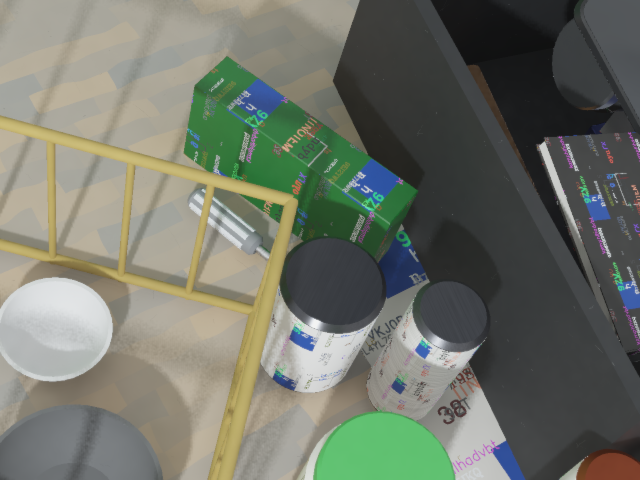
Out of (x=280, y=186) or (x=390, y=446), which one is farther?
(x=280, y=186)

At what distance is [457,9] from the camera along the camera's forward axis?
903 millimetres

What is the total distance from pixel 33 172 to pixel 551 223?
0.40 meters

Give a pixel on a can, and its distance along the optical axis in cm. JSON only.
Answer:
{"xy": [322, 313], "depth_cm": 70.3}

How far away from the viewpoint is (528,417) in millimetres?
767

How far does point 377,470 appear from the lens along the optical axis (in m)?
0.62

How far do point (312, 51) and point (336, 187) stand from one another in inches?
8.82

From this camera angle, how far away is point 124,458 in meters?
0.72

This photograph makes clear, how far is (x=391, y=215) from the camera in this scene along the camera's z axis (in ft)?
2.55

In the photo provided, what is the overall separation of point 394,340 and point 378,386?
56mm

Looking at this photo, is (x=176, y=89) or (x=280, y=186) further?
(x=176, y=89)

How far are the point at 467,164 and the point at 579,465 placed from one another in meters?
0.22

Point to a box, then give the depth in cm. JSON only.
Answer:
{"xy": [293, 160], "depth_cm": 79.1}

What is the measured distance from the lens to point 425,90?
2.610 feet

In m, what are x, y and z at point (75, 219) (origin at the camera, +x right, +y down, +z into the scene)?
(-0.188, -0.016, 0.827)

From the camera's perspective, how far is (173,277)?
2.686 feet

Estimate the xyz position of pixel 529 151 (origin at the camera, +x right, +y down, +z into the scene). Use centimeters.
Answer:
(18.5, -7.8, 95.0)

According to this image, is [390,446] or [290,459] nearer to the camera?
[390,446]

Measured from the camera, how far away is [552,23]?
3.222ft
